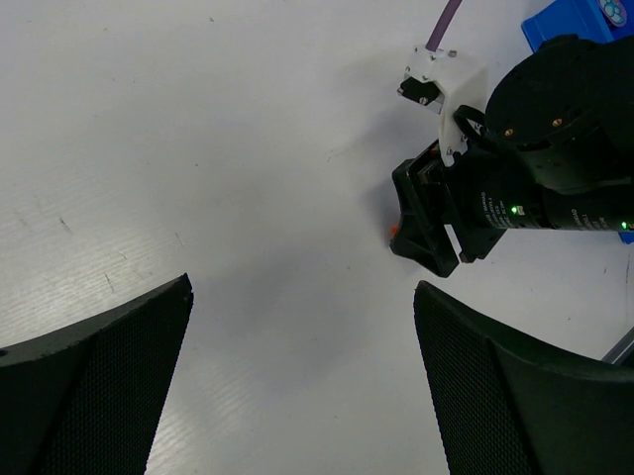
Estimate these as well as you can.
The distance from the camera to the spot at pixel (225, 315) is 13.4in.
Along the camera's viewing axis, the spot at pixel (452, 157) is 10.9in out.
Given the spot at pixel (68, 188) and the spot at pixel (585, 22), the farther one from the lens is the spot at pixel (585, 22).
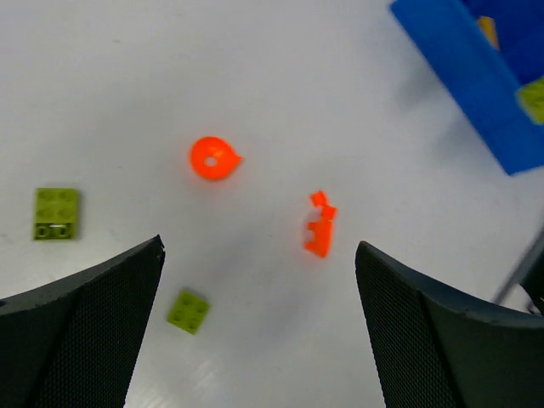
The distance from the camera to the spot at pixel (456, 206) is 18.9in.
Along the camera's viewing axis, the spot at pixel (525, 123) is 18.2in out.
Given the spot at pixel (299, 281) and the spot at pixel (37, 196), the farther one from the lens is the spot at pixel (299, 281).
